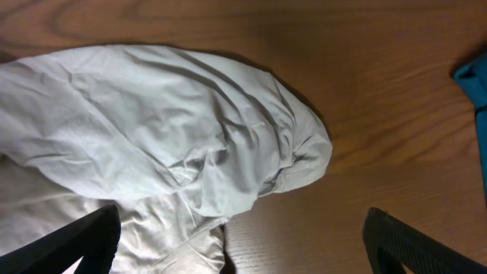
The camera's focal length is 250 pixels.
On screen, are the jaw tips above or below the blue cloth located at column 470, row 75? below
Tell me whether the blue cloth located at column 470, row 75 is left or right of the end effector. right
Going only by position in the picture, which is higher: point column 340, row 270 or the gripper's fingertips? the gripper's fingertips
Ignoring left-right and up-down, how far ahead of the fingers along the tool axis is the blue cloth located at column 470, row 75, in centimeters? 23.8
